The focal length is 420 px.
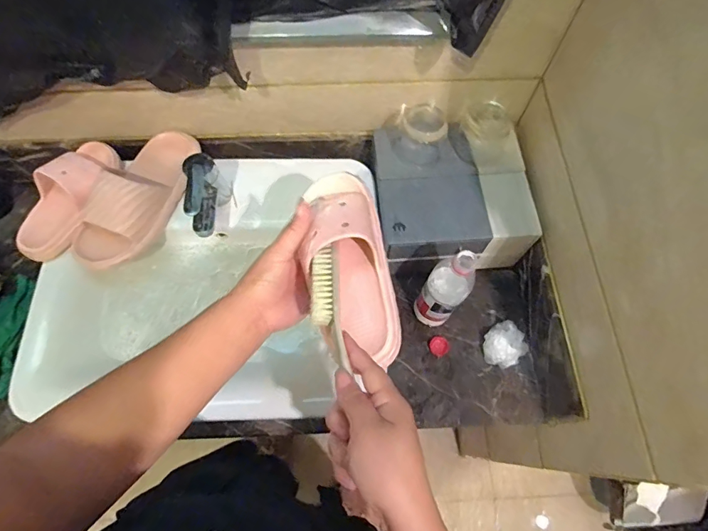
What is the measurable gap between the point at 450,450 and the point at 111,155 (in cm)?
115.5

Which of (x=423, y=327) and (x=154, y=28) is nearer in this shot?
(x=154, y=28)

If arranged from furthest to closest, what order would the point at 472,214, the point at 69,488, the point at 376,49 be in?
1. the point at 472,214
2. the point at 376,49
3. the point at 69,488

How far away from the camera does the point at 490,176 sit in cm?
73.5

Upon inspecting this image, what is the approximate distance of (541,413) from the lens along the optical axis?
0.697 metres

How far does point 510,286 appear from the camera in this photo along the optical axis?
767mm

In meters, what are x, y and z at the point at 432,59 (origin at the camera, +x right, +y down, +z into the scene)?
(0.118, -0.311, 0.640)

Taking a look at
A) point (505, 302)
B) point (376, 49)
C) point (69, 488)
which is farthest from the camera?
point (505, 302)

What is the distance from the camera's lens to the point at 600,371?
71.9 centimetres

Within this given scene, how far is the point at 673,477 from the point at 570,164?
0.414 metres

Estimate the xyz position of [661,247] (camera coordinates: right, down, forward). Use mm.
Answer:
(330, -19, 458)

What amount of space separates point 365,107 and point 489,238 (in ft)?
1.010

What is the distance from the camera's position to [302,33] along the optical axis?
0.568 metres

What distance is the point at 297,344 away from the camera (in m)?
0.670

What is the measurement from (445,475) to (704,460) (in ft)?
3.134

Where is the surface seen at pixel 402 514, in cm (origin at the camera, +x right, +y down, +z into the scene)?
(3.4, 17.4, 29.7)

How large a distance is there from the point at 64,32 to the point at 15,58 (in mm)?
92

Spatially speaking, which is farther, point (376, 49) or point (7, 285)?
point (7, 285)

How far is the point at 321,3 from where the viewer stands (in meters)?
0.532

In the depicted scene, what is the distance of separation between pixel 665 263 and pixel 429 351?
1.247 ft

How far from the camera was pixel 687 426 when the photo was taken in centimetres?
41.6

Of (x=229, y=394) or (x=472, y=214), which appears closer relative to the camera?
(x=229, y=394)

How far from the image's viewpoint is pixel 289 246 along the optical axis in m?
0.414
